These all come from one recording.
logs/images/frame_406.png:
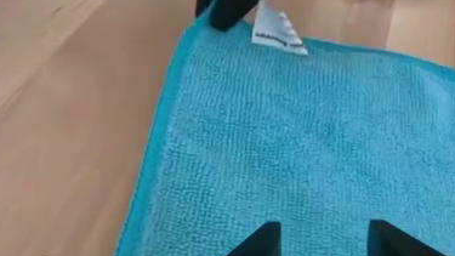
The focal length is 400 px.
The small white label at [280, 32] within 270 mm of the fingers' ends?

yes

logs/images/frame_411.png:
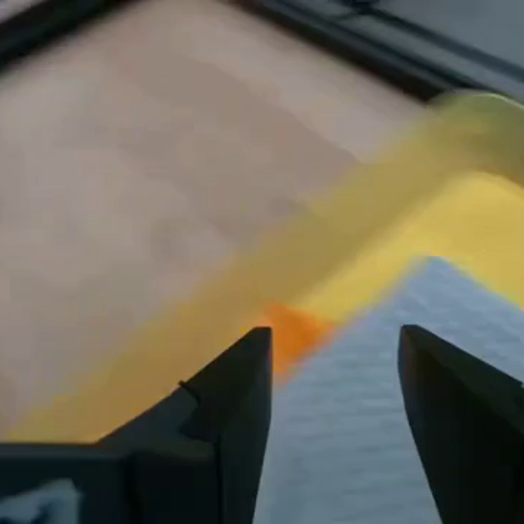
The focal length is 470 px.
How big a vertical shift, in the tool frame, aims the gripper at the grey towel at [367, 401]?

down: 32 mm

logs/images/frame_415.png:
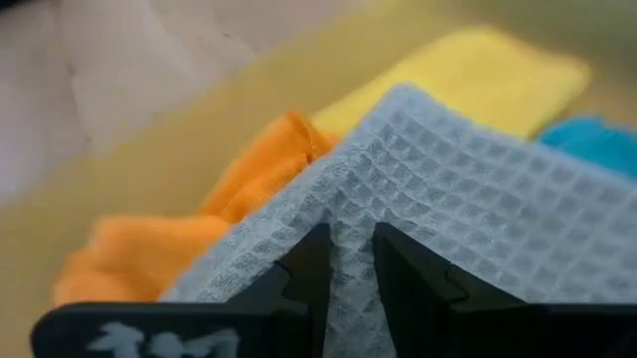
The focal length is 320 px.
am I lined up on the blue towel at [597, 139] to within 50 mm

no

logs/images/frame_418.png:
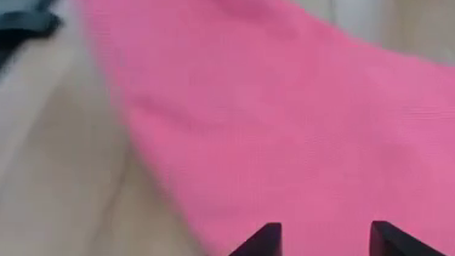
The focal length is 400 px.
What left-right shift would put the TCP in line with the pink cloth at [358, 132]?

right: 29 mm

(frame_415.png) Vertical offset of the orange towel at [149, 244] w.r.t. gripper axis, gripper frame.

down: 12 mm

